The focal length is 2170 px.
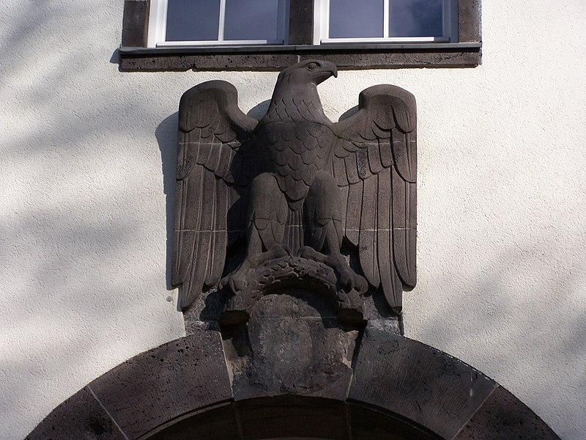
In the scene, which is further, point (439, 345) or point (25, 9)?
point (25, 9)

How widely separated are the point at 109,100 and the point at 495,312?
2.59 m

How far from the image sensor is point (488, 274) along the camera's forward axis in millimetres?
10422

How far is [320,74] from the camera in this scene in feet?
36.2

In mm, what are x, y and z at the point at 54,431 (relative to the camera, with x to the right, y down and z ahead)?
(-1103, 977, 10047)

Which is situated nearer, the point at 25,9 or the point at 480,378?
the point at 480,378

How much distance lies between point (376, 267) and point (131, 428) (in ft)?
4.65

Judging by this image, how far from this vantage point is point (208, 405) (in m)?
10.0

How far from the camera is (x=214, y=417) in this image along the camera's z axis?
10.2 metres

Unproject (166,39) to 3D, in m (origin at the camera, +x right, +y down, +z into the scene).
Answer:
(-0.71, -1.01, 12.20)

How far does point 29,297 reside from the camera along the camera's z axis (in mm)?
10750

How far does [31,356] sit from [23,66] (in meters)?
2.02

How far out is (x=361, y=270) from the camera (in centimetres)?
1044

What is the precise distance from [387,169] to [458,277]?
0.73m

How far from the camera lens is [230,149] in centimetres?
1103

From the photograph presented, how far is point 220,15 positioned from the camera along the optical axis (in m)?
12.3

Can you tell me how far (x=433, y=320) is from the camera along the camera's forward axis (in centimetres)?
1028

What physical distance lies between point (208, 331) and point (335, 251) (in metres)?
0.71

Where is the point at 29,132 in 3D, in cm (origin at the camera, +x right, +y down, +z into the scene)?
(-139, -46, 1151)

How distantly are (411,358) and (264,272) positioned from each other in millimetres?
814

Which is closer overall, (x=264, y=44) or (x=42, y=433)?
(x=42, y=433)
